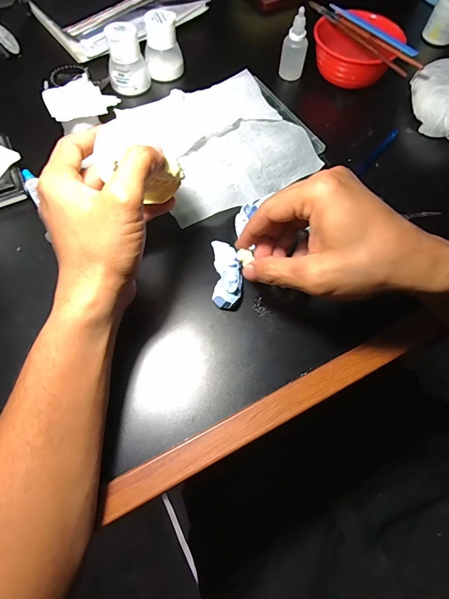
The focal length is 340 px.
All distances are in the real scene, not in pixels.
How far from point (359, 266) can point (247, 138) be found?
239mm

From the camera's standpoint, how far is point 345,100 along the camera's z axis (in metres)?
0.454

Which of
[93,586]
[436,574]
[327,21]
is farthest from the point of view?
[93,586]

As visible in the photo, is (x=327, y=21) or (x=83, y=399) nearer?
(x=83, y=399)

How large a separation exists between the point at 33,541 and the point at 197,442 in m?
0.114

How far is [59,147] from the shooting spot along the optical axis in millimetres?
251

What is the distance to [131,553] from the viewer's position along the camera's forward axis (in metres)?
0.889

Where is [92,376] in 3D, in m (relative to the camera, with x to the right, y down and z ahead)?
(-0.085, 0.049, 0.221)

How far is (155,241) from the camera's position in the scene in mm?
343

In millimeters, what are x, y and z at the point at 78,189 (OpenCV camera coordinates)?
(-98, -73, 231)

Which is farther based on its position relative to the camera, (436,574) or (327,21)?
(327,21)

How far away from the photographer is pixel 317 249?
0.782ft

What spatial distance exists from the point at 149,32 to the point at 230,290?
347mm

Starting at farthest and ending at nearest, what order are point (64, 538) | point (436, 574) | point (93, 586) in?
1. point (93, 586)
2. point (436, 574)
3. point (64, 538)

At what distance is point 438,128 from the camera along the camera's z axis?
0.413m

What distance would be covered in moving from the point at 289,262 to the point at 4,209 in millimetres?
306

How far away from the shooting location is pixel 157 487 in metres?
0.252

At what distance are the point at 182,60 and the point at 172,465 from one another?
1.571ft

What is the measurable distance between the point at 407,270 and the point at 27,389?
24.4cm

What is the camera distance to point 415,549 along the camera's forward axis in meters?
0.280

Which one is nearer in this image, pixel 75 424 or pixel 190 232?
pixel 75 424

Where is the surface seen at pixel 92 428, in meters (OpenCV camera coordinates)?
(-0.085, 0.083, 0.221)

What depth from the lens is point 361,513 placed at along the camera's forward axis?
0.429m
